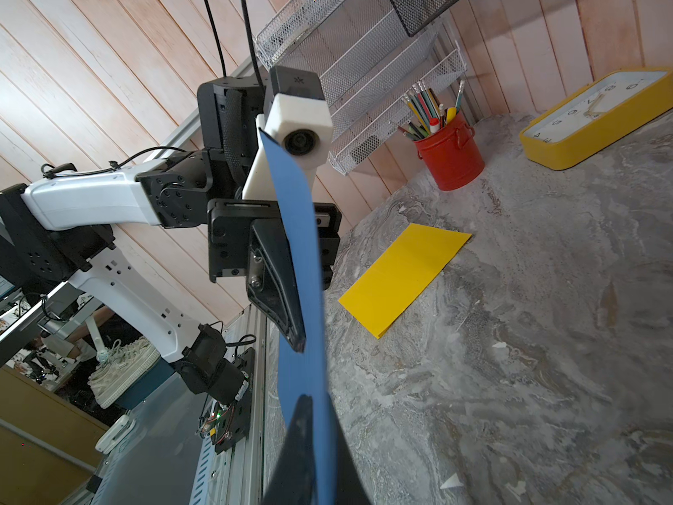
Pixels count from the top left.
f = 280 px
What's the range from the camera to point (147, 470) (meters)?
0.569 meters

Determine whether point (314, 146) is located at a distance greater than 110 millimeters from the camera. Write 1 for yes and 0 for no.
1

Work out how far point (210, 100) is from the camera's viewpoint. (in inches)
8.9 inches

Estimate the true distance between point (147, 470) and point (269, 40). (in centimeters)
87.0 centimeters

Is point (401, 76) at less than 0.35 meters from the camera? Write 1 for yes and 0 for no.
0

